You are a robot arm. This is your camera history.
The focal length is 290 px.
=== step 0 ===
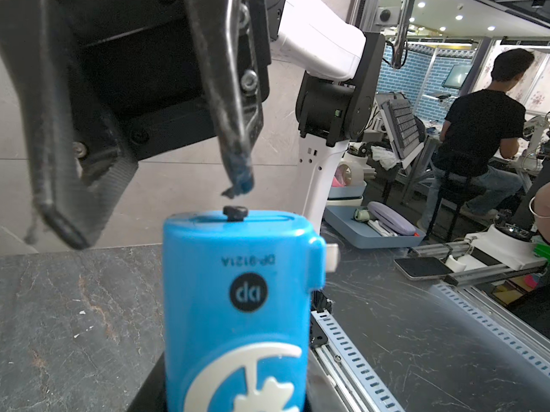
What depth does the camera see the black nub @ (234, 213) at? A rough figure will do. 68mm
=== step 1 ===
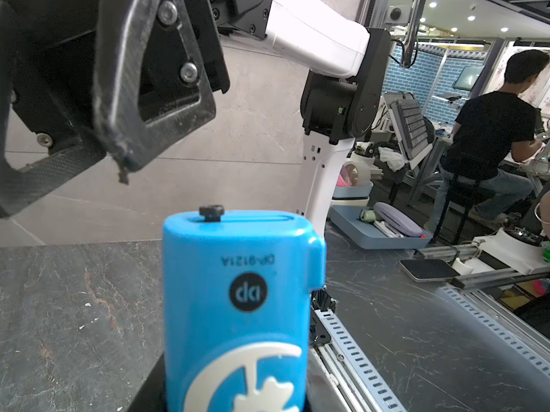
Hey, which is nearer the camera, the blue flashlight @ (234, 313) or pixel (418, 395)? the blue flashlight @ (234, 313)
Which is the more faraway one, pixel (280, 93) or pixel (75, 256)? pixel (280, 93)
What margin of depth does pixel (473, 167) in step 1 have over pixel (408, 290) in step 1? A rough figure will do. 1632mm
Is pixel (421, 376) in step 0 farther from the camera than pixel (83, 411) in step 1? yes
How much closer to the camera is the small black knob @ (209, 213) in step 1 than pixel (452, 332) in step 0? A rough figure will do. 600mm
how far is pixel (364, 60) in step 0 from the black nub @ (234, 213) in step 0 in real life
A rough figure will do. 354mm
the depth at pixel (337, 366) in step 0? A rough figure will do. 512mm
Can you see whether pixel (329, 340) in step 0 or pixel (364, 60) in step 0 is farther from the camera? pixel (329, 340) in step 0
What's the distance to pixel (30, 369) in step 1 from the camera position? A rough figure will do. 366mm
